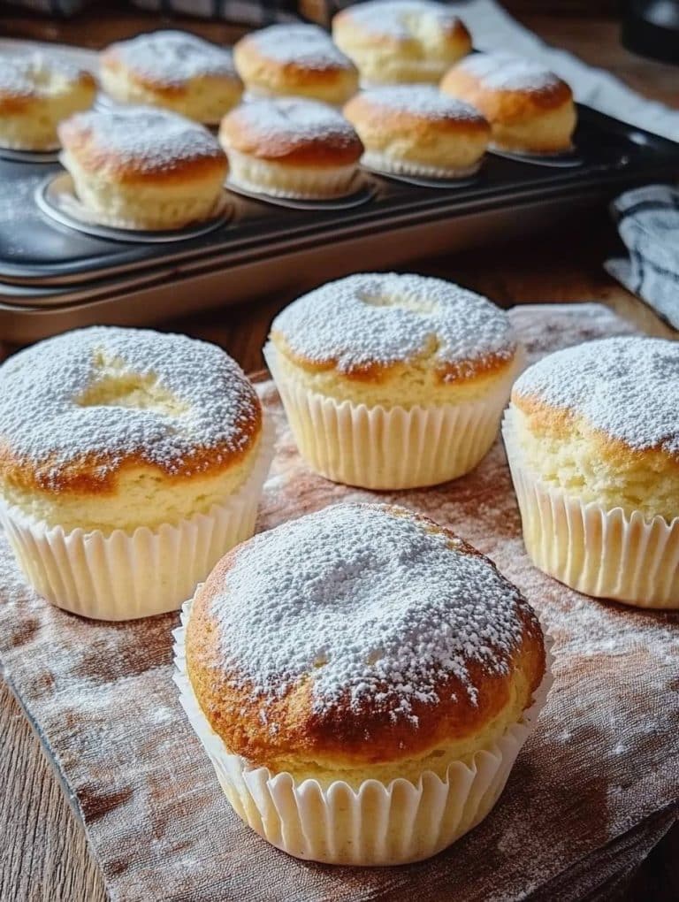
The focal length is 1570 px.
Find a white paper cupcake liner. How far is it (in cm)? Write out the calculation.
Position in the image: (365, 807)
Endpoints: (219, 780), (492, 805)
Span in pixels = √((492 − 219)² + (805 − 780)²) = 274 px
Real span ≈ 5.1 cm
Depth = focal length × real span ÷ span in pixels = 1570 × 5.1 ÷ 274 = 29.2 cm
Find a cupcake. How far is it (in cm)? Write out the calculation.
Position in the image: (362, 683)
Endpoints: (210, 577), (502, 785)
Span in pixels = √((502 − 210)² + (785 − 577)²) = 359 px
Real span ≈ 6.6 cm
Depth = focal length × real span ÷ span in pixels = 1570 × 6.6 ÷ 359 = 28.9 cm
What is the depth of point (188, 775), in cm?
31.2
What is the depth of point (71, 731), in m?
0.319
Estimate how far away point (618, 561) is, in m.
0.359
